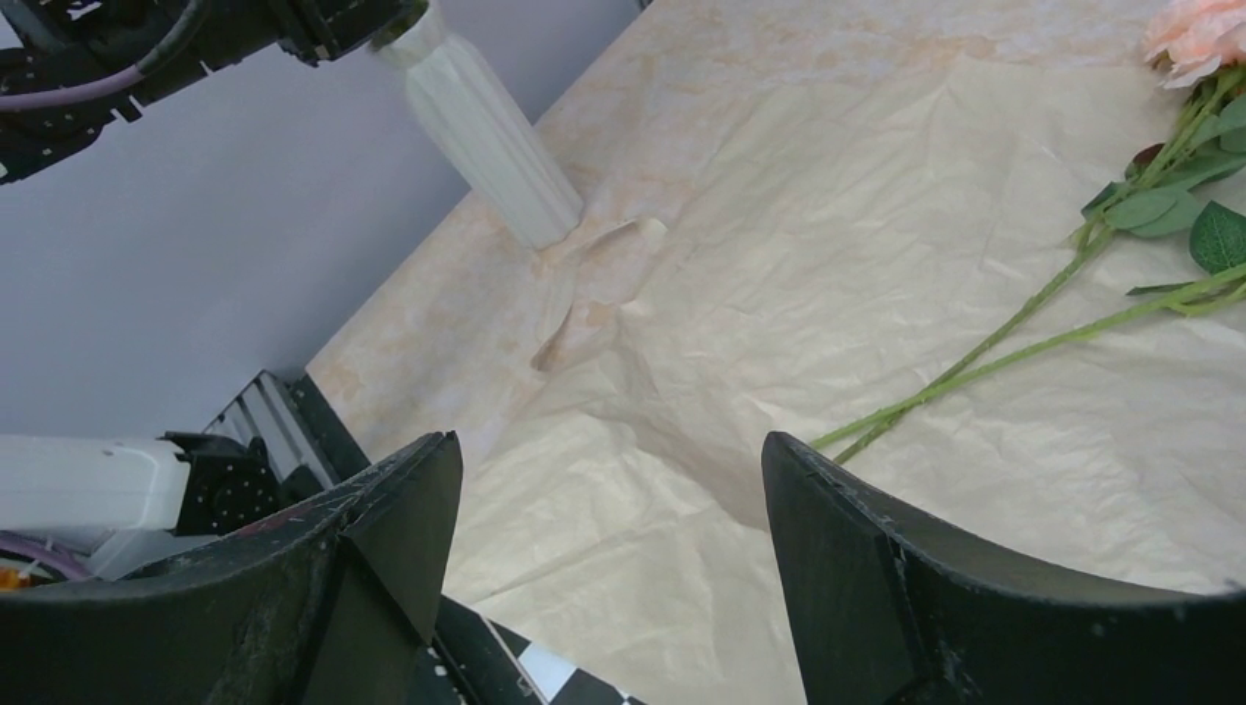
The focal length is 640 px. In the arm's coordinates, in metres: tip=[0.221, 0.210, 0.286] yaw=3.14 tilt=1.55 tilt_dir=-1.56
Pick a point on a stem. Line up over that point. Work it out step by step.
Stem: pixel (1208, 285)
Where the gripper would land: (826, 677)
Offset right in the picture ≈ 0.247 m
Offset up in the picture ≈ 0.167 m
Picture right, in the arm's axes = (cos(yaw), sin(yaw)) = (cos(3.14), sin(3.14)) = (-1.000, 0.002)
Picture up, in the arm's axes = (-sin(yaw), cos(yaw)) = (-0.002, -1.000)
Move = offset right × picture right + offset up × picture up = 0.247 × (-1.000, 0.002) + 0.167 × (-0.002, -1.000) = (-0.247, -0.167) m
Goal = tip + move = (0.221, 0.210) + (-0.247, -0.167) = (-0.026, 0.043) m
Distance to move = √((-0.247)² + (-0.167)²) = 0.298 m
Lined up already (within 0.02 m)? 0.298 ≥ 0.02, so no
